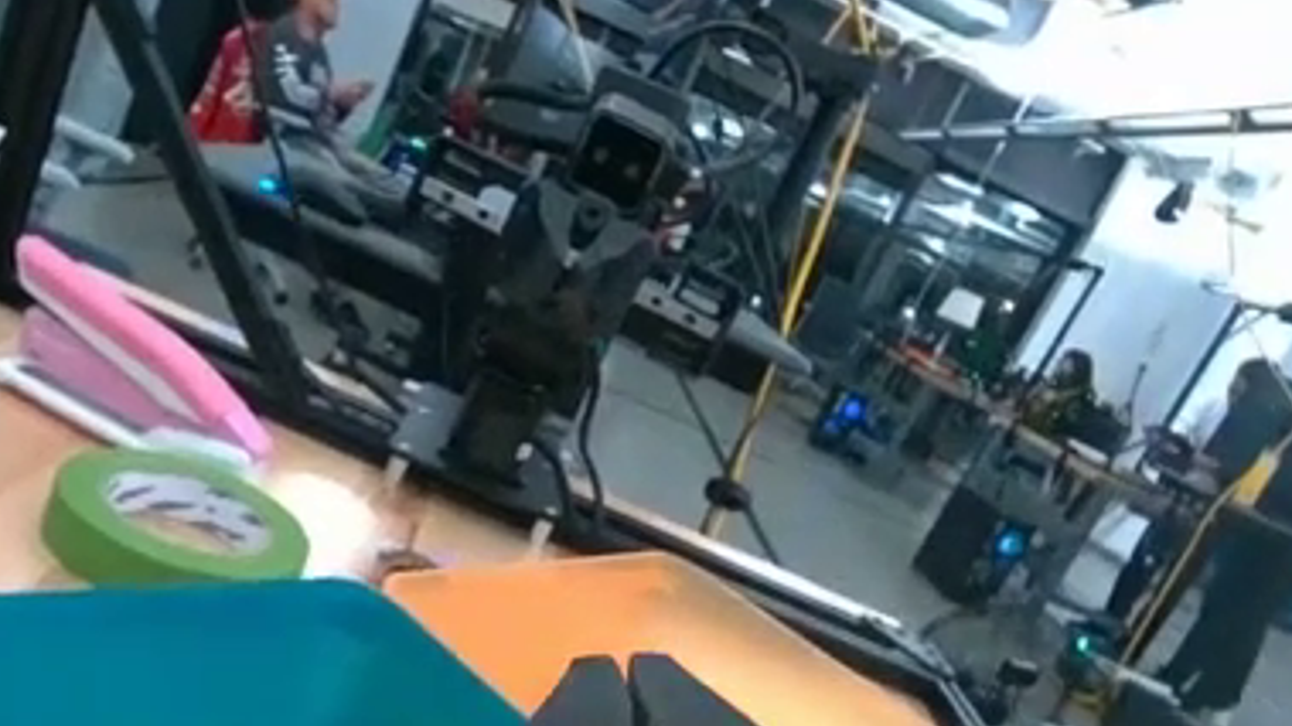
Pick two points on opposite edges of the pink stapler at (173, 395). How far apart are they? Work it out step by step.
Real span ≈ 15.6 cm
Edges: (27, 314), (272, 450)
Span in the image = √((272 - 27)² + (450 - 314)²) = 280 px
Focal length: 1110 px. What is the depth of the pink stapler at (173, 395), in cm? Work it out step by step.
Distance = focal length × real span / span in the image = 1110 × 15.6 / 280 = 61.8 cm
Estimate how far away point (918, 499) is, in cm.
481.7
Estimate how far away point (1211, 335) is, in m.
4.414
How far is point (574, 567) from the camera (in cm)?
54.8
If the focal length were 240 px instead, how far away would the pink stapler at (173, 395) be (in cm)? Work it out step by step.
Distance = focal length × real span / span in the image = 240 × 15.6 / 280 = 13.4 cm
